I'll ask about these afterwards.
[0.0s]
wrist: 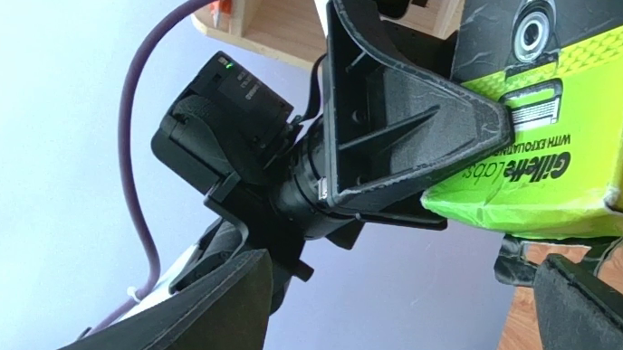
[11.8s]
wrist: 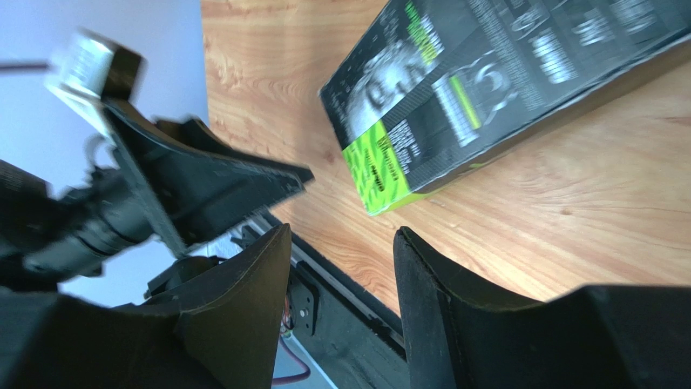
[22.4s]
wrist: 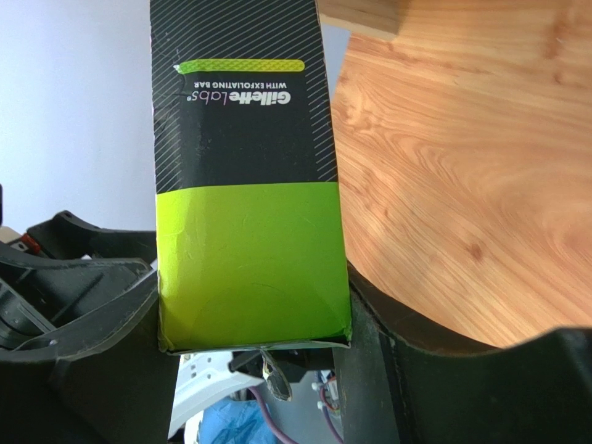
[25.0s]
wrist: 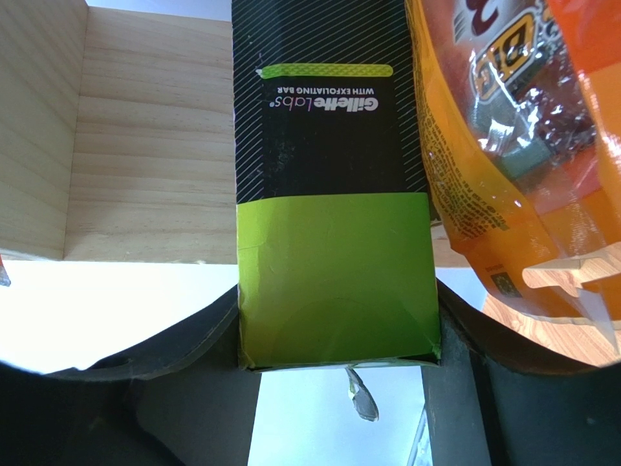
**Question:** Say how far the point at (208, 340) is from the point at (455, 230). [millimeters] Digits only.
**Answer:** 60

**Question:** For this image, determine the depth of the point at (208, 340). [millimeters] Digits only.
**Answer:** 87

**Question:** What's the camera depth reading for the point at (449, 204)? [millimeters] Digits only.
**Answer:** 95

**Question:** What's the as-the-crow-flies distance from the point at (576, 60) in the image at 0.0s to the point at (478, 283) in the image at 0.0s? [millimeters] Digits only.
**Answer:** 696

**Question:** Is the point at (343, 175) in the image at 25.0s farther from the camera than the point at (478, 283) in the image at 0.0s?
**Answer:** No

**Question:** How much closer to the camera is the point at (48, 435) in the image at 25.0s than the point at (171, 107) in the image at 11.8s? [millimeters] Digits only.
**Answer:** 562

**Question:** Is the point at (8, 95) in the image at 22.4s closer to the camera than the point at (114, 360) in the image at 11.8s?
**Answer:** No

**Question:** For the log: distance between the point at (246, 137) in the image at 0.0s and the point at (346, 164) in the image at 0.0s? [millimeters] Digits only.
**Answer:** 100

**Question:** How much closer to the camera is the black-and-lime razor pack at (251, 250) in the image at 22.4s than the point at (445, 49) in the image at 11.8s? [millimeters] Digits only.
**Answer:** 62

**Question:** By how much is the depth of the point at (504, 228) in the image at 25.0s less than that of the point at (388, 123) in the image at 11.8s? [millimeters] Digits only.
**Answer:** 121

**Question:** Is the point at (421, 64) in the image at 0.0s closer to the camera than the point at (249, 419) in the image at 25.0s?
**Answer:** No

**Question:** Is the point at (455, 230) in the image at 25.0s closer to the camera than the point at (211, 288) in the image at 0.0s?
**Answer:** Yes

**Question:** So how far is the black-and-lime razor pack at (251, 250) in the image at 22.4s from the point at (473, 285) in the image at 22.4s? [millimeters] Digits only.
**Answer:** 297

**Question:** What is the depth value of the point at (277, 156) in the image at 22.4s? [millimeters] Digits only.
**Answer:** 109

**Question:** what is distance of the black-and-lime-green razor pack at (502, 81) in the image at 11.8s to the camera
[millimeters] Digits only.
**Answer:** 147

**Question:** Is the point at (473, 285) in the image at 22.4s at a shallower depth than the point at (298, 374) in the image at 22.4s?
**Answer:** Yes

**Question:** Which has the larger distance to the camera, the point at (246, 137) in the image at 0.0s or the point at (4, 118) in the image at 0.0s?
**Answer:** point at (4, 118) in the image at 0.0s

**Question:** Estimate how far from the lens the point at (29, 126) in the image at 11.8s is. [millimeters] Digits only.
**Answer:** 504

